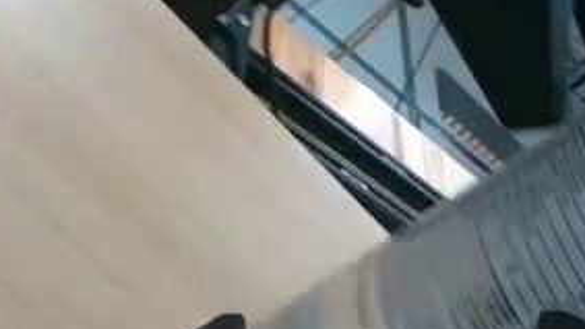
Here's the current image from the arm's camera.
<question>dist pixel 286,255 to pixel 259,210?
Options: 1.7 centimetres | 3.2 centimetres</question>
<answer>1.7 centimetres</answer>
<question>What is the depth value of pixel 259,210?
Options: 21.8 centimetres | 39.6 centimetres</question>
<answer>21.8 centimetres</answer>
<question>Calculate the distance from pixel 402,296 to pixel 158,34.
Options: 7.7 centimetres | 23.6 centimetres | 13.4 centimetres | 4.4 centimetres</question>
<answer>13.4 centimetres</answer>
<question>I'd like to know which is nearer the camera: pixel 402,296 or pixel 143,178.
Options: pixel 402,296 | pixel 143,178</question>
<answer>pixel 402,296</answer>
<question>Quick one: depth of pixel 158,34?
Options: 33.3 centimetres | 23.1 centimetres</question>
<answer>23.1 centimetres</answer>
<question>If I'm looking through this camera, how far away is pixel 36,90?
Options: 10.0 centimetres | 18.1 centimetres</question>
<answer>18.1 centimetres</answer>
<question>Compute the norm of the vector from pixel 36,90 to pixel 137,38.
Options: 1.5 centimetres | 5.0 centimetres | 2.7 centimetres</question>
<answer>5.0 centimetres</answer>
